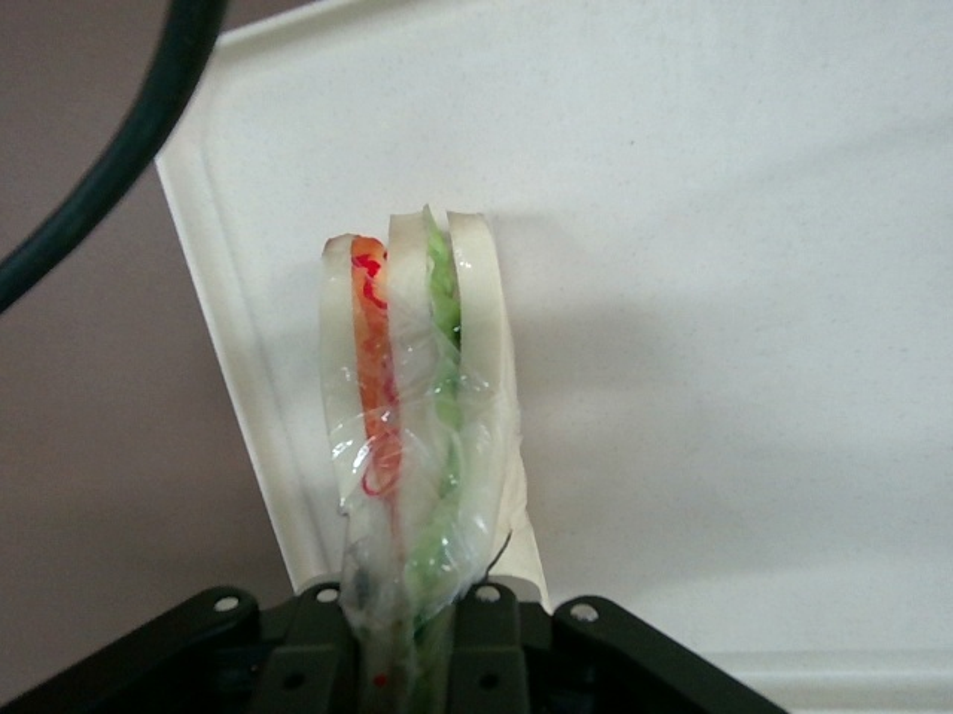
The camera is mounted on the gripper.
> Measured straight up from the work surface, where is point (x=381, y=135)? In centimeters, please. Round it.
about 0 cm
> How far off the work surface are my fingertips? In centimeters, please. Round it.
about 6 cm
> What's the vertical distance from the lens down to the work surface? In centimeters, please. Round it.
about 20 cm
